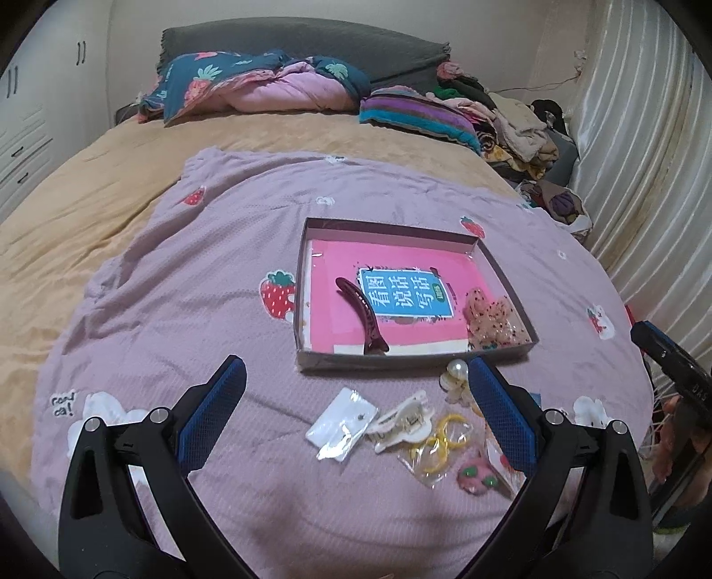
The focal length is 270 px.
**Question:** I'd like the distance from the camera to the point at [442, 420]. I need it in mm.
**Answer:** The estimated depth of the point at [442, 420] from the camera is 244 mm.

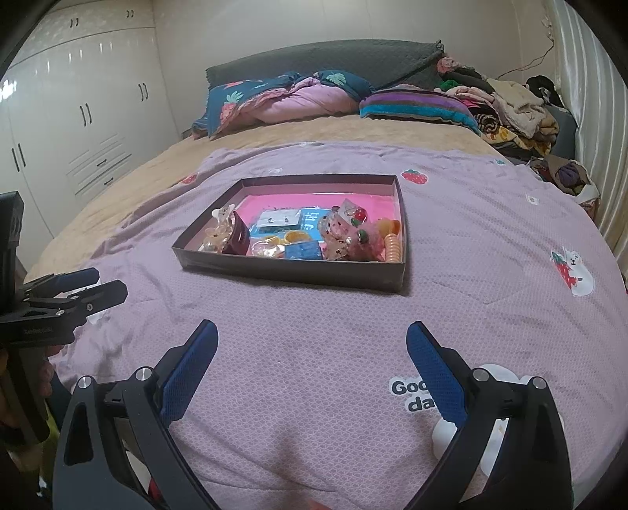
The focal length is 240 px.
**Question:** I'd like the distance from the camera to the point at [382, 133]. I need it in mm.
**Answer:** The estimated depth of the point at [382, 133] from the camera is 769 mm.

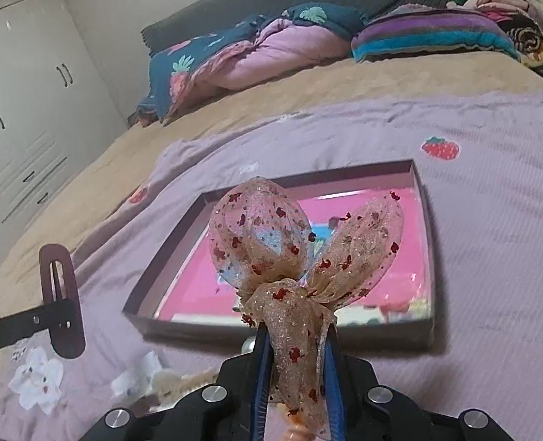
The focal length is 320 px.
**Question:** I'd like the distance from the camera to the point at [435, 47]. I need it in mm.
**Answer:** The estimated depth of the point at [435, 47] from the camera is 893 mm.

